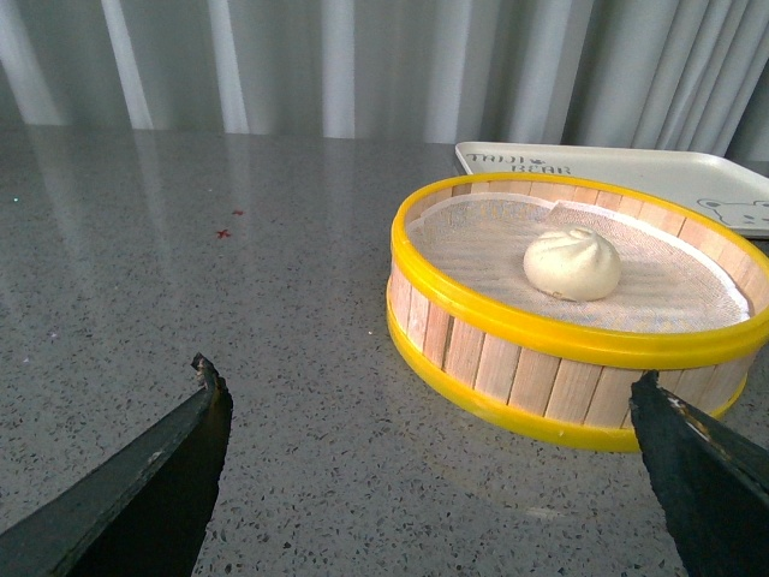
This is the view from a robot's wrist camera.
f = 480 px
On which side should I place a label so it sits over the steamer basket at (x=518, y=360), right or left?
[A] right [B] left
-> A
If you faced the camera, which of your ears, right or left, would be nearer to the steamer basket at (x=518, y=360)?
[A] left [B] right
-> A
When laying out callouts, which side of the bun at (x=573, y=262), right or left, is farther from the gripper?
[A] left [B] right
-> B
